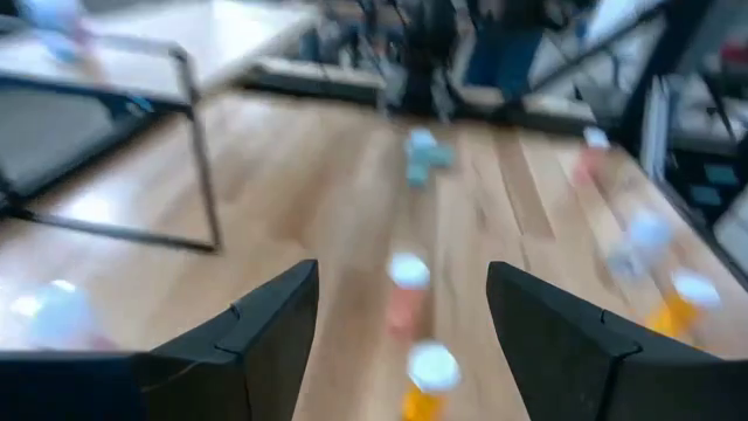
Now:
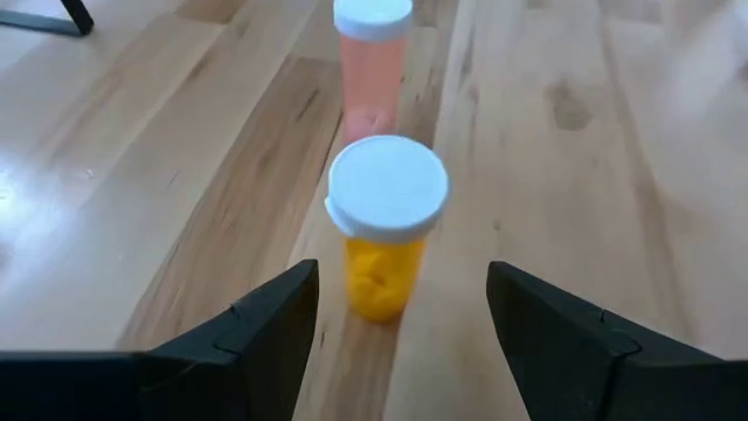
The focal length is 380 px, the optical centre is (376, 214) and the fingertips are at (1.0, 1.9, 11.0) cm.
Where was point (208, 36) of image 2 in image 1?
[292, 252]
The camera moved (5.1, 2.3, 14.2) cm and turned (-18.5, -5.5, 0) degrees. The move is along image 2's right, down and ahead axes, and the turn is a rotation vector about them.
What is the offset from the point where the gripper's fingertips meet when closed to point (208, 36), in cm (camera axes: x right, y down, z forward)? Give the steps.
Same point in image 1: (292, 252)
Lens distortion: small
With the camera's turn undone = (292, 252) rotated by (18.5, 5.5, 0) degrees = (329, 128)
Disparity in x = 329 - 208 = 121 px
Pixels from centre = 329 - 376 = -47 px
Depth = (focal length * move right - pixels from centre * move ahead) / disparity = (380 * 5.1 - (-47) * 14.2) / 121 = (1938 - (-667.4)) / 121 = 2605.4 / 121 = 21.5 cm
Right of the camera ≈ -9.7 cm
Down from the camera ≈ -10.2 cm
Offset = (right, down, depth) - fingertips = (-9.7, -10.2, 21.5) - (1.0, 1.9, 11.0) = (-10.7, -12.1, 10.5) cm
Between the fingers? no
